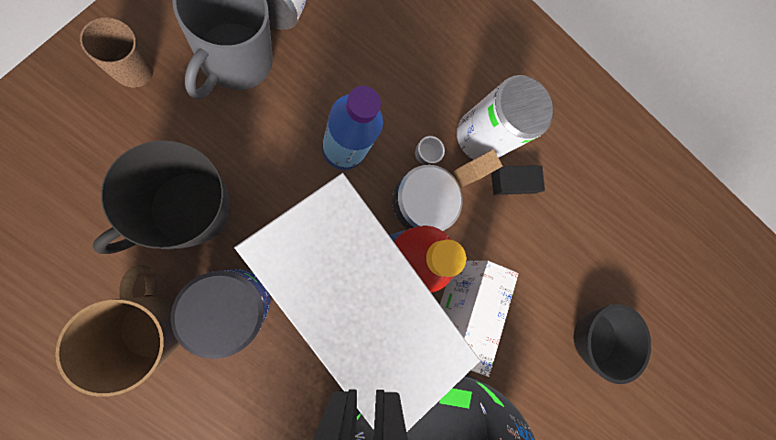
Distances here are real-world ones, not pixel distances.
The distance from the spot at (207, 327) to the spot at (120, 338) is 0.146 metres.
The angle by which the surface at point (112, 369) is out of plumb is 3°.
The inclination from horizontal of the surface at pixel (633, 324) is 75°.
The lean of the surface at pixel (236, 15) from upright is 0°.
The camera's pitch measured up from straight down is 15°.
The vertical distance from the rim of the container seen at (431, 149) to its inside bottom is 0.018 metres.
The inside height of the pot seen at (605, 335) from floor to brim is 0.040 metres.
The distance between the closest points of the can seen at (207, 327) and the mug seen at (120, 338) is 0.009 metres.
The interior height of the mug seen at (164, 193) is 0.092 metres.
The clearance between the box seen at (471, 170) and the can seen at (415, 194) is 0.008 metres.
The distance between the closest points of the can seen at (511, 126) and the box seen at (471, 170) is 0.006 metres.
